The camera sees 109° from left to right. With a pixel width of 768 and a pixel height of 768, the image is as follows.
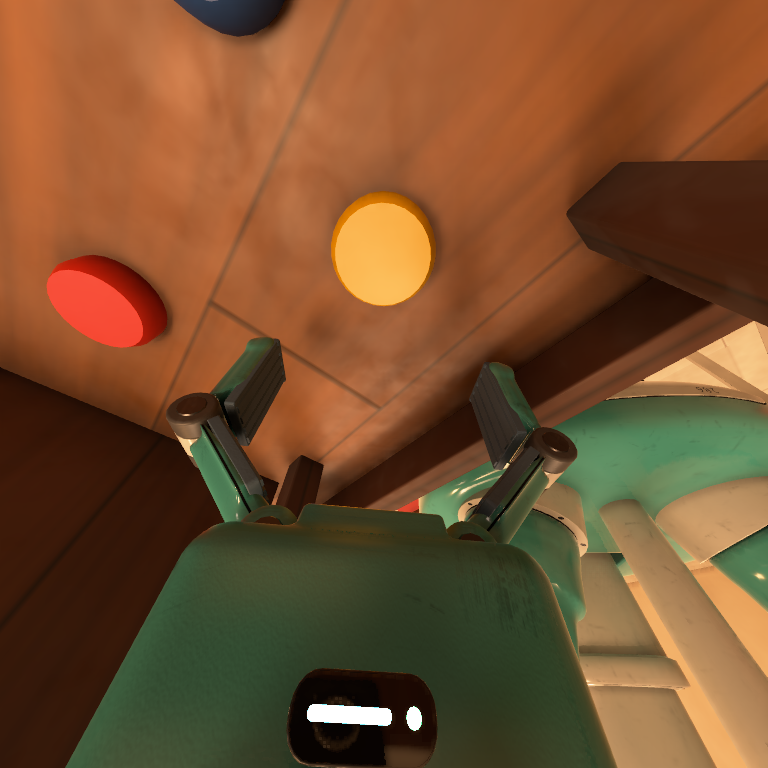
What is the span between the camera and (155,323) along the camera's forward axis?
6.17 inches

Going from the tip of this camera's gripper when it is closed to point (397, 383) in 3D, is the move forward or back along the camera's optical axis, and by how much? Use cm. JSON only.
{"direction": "forward", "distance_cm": 5.6}

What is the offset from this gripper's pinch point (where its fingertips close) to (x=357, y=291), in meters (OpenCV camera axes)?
(-0.012, -0.039, -0.001)

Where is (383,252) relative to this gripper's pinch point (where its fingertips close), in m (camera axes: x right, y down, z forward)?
(0.001, -0.053, -0.012)

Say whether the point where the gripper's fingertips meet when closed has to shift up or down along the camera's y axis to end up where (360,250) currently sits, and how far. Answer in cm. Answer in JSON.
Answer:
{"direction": "up", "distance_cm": 5.3}

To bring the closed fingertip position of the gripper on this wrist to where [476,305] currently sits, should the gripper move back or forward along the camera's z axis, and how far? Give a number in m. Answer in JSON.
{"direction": "forward", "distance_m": 0.019}

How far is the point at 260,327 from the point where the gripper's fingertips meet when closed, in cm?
8.5

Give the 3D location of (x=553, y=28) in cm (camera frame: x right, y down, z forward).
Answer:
(5.8, -12.1, 9.3)

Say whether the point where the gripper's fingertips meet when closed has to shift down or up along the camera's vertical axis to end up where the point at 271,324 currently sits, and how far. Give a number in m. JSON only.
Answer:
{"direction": "up", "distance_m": 0.029}

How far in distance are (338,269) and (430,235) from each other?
45mm

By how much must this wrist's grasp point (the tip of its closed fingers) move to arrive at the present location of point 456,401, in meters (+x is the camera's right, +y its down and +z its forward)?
(0.055, 0.020, 0.065)

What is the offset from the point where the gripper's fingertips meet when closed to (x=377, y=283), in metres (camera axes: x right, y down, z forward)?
(-0.002, -0.042, -0.003)

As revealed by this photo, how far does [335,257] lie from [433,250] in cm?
4.5

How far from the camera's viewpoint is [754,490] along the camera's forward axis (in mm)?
315

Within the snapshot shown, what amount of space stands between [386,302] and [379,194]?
0.148ft

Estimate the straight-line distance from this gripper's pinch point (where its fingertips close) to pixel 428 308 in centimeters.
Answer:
5.0

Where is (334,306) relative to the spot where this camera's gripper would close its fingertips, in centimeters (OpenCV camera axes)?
(-2.7, -3.8, 2.2)

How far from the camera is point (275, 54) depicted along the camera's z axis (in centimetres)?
9.8

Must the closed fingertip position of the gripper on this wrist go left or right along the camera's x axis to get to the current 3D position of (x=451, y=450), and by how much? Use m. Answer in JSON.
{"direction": "right", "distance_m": 0.047}

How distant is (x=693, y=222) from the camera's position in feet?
0.247
